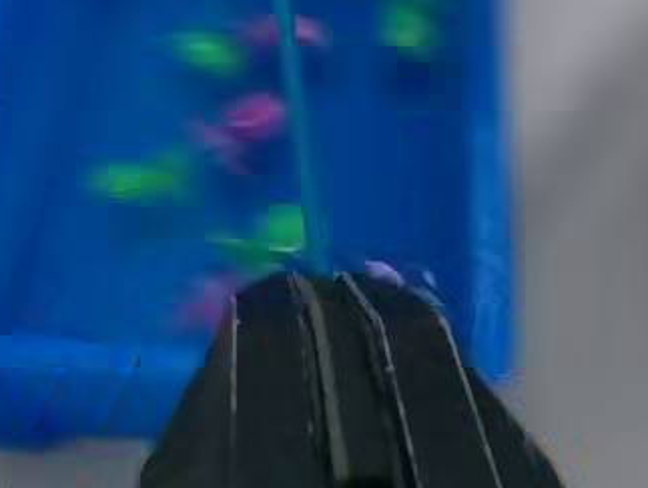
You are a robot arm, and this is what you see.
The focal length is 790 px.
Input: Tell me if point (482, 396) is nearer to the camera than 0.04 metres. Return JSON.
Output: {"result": false}
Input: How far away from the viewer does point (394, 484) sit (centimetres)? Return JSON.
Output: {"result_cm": 6.0}
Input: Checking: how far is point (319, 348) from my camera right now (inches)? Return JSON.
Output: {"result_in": 2.8}
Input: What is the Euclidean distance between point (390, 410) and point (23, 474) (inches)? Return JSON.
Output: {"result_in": 9.3}
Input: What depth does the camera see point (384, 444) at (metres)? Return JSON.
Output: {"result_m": 0.062}
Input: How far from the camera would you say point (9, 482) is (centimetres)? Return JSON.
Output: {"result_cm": 26.2}
